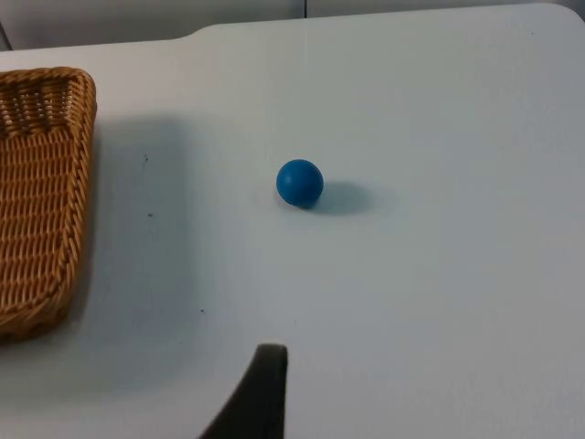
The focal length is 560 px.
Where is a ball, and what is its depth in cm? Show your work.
Position in the image: (300, 181)
Edge pixels: (277, 172), (321, 193)
Span in the image = √((321 - 277)² + (193 - 172)²) = 49 px
True span ≈ 4.4 cm
Distance = focal length · true span / span in the image = 560 · 4.4 / 49 = 50.3 cm
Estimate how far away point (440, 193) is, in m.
0.532
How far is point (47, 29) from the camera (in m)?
0.765
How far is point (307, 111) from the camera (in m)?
0.619
